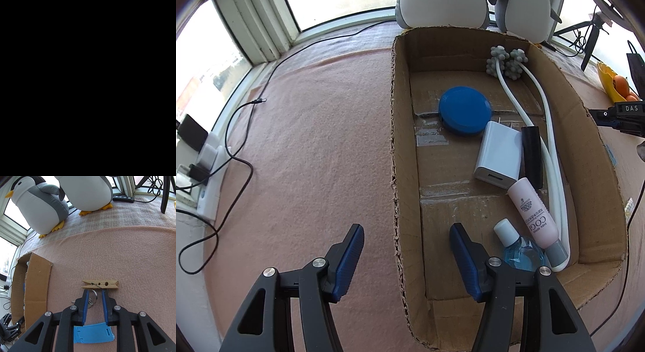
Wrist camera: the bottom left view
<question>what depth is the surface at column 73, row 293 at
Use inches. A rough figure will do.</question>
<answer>6 in.</answer>
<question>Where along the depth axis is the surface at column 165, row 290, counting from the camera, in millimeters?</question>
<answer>78 mm.</answer>
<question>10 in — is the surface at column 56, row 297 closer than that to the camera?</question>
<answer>Yes.</answer>
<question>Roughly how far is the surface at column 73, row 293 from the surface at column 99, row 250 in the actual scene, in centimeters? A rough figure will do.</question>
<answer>10 cm.</answer>
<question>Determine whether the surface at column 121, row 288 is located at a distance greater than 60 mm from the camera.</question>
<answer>Yes.</answer>
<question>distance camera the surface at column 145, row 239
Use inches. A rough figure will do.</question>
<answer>5 in.</answer>
